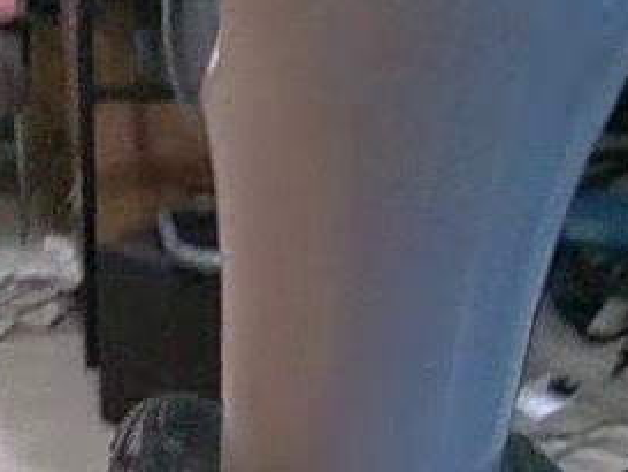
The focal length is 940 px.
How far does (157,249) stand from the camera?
1.189 metres

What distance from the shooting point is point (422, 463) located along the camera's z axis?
2.38 inches

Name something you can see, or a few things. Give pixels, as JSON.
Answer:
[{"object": "broom handle", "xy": [419, 268]}]

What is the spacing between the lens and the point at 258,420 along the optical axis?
6.1 cm

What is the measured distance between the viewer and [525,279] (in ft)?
0.204
